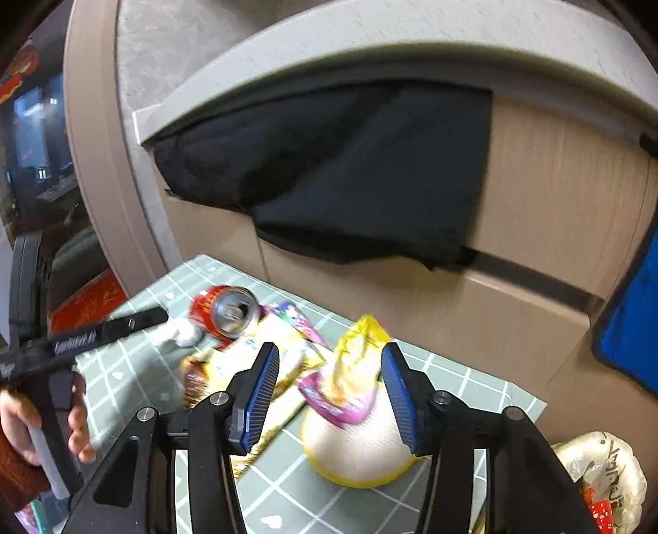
Camera-to-red can @ (224, 309) range?
Looks like 0.248 meters.

So how far away from us is the pink wrapper @ (335, 399) in this picture?
The camera is 0.194 meters from the pink wrapper @ (335, 399).

Any idea how far the pink wrapper @ (335, 399) is from the paper cup @ (356, 450)?
They're about 0.049 meters apart.

What's the distance to the worktop @ (133, 362) from the camera position?
Its depth is about 0.266 meters.

Which object has the greater depth, the spot at (309, 394) or the yellow wrapper @ (360, 353)?
I think the yellow wrapper @ (360, 353).

Need to know how much deeper the white wad @ (184, 332) is than the paper cup @ (356, 450).
The white wad @ (184, 332) is farther by 0.116 meters.

Tell me how far into the scene the spot at (526, 289) sits, measured from the camera.
The camera is 0.179 meters from the spot at (526, 289).

